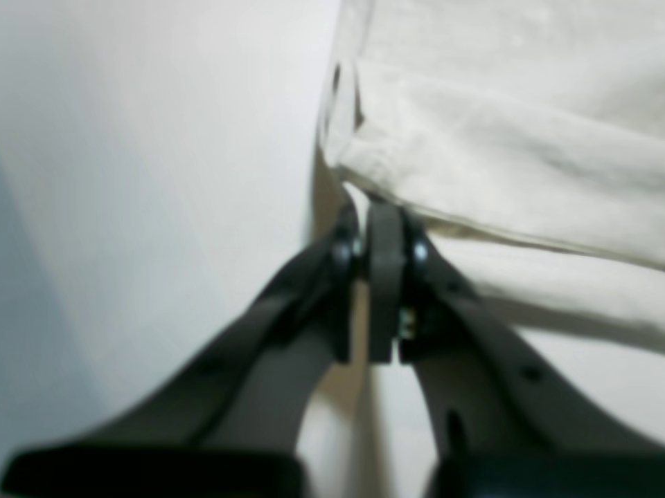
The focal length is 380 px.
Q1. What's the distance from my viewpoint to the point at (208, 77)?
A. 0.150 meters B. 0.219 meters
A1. A. 0.150 meters

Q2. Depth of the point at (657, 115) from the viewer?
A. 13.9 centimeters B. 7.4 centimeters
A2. A. 13.9 centimeters

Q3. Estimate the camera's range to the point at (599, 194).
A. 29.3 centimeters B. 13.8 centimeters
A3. B. 13.8 centimeters

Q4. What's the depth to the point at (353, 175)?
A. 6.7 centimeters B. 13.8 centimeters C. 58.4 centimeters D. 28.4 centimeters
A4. B. 13.8 centimeters

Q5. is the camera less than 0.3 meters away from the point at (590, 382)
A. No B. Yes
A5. B. Yes

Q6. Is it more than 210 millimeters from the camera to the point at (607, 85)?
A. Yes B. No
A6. B. No

